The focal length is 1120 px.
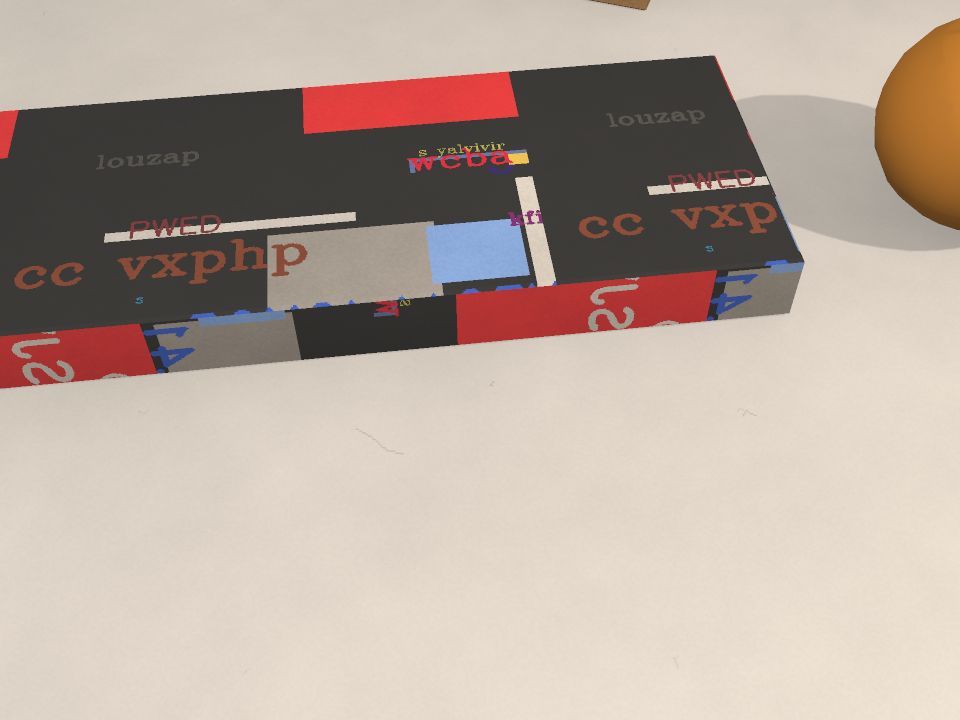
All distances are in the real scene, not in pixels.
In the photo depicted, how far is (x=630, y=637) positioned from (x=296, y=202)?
0.14 m

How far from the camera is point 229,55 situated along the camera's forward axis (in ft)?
1.23

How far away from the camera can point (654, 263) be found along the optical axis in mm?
281

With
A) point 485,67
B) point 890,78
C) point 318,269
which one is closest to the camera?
point 318,269

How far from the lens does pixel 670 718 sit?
0.742ft

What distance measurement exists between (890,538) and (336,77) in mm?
223

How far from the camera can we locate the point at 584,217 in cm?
29.2

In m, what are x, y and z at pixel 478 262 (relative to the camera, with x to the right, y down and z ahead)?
(0.000, -0.024, 0.281)

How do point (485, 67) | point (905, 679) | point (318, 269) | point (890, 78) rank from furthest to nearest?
point (485, 67), point (890, 78), point (318, 269), point (905, 679)

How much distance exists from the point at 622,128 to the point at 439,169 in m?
0.05

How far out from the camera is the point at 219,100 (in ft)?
1.07

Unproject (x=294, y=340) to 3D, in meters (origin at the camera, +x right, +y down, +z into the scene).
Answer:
(-0.047, -0.005, 0.281)

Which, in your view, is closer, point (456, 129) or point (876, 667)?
point (876, 667)

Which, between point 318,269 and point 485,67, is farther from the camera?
point 485,67

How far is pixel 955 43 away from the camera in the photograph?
0.29 meters

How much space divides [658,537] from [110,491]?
0.13 meters

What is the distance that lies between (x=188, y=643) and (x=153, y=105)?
16.2cm

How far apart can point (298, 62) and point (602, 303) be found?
152 mm

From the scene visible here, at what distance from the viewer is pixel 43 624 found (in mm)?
241

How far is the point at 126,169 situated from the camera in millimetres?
305

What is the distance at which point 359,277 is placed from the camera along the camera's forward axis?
27.8cm

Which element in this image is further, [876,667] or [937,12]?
[937,12]

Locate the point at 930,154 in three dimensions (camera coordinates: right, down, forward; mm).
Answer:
(116, -53, 288)
